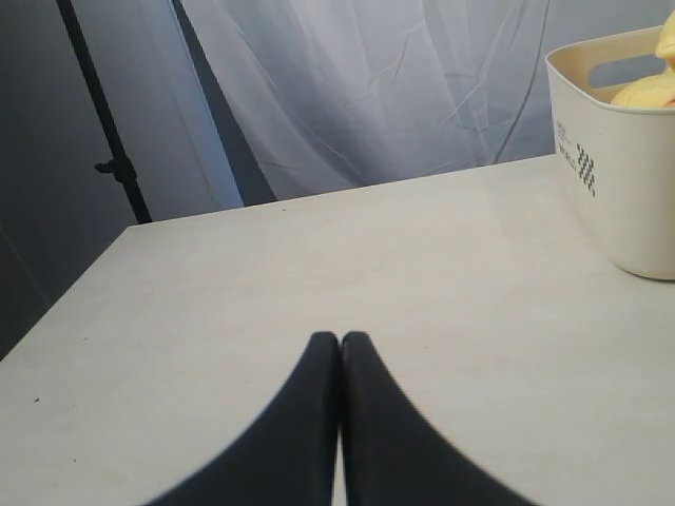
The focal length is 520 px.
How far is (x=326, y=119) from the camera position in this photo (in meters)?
0.860

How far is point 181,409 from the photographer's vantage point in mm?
402

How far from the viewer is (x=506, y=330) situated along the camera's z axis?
39.8 centimetres

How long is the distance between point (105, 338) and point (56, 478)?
0.162m

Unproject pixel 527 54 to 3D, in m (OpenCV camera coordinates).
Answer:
(0.265, -0.242, 0.723)

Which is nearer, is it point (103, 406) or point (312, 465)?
point (312, 465)

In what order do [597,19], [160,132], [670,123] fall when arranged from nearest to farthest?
[670,123], [597,19], [160,132]

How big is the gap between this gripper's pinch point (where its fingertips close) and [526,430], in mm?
247

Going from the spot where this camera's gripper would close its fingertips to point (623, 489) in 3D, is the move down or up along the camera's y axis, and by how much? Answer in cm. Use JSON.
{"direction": "down", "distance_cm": 10.5}

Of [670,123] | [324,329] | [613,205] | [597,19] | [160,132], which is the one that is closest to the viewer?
[670,123]

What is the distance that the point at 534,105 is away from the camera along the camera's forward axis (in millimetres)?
762

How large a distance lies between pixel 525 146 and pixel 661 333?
48.5cm

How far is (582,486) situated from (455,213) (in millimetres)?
333

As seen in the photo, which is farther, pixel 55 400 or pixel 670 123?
pixel 55 400

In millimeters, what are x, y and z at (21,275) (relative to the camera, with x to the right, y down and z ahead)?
(-789, 116, 1318)

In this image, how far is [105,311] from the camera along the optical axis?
56.2cm

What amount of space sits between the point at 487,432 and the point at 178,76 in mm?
843

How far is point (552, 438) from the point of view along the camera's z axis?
31.0 cm

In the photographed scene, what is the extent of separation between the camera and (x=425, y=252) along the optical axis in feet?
1.701

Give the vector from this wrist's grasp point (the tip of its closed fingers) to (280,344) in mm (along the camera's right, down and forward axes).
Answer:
(-49, 66, 325)

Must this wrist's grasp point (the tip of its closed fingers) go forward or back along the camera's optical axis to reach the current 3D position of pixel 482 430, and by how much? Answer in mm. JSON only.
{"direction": "forward", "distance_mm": 206}

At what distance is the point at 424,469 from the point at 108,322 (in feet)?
1.766

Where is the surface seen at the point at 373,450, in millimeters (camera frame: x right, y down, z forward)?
(5, 30, 72)

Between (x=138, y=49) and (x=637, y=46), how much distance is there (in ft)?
2.533

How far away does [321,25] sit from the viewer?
76.6cm

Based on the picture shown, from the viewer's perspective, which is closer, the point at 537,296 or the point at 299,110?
the point at 537,296

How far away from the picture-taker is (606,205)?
16.12 inches
